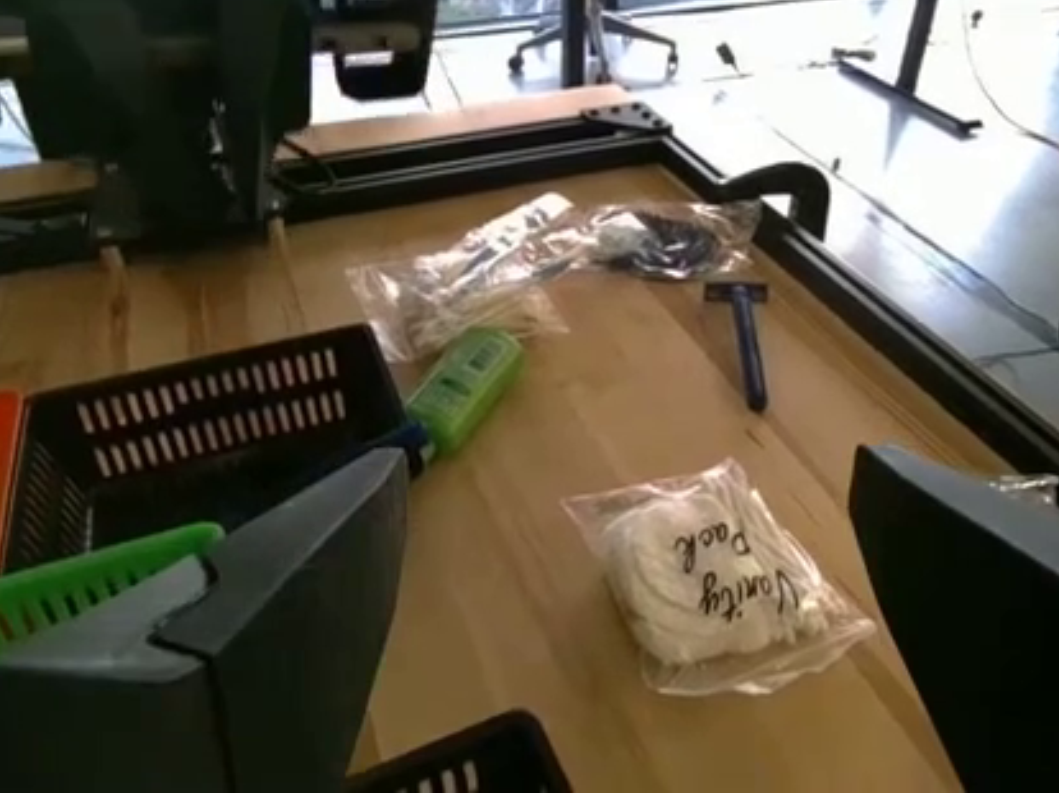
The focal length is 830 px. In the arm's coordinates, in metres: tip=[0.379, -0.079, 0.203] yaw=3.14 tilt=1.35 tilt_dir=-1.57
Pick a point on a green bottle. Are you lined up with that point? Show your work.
Green bottle: at (474, 374)
Where the gripper would land if it went straight down: below the image
Error right in the image: about -0.063 m
Error up in the image: about 0.263 m
Image right, in the arm's axes = (cos(yaw), sin(yaw)) = (cos(3.14), sin(3.14)) = (-1.000, 0.002)
Image up, in the arm's axes = (-sin(yaw), cos(yaw)) = (-0.002, -1.000)
Move = error right * image right + error up * image up = -0.063 * (-1.000, 0.002) + 0.263 * (-0.002, -1.000) = (0.062, -0.263) m
New position = tip + move = (0.379, -0.079) + (0.062, -0.263) = (0.441, -0.342) m
Length of the move = sqrt(0.062^2 + (-0.263)^2) = 0.270 m
Lined up (within 0.02 m)? 0.270 >= 0.02, so no
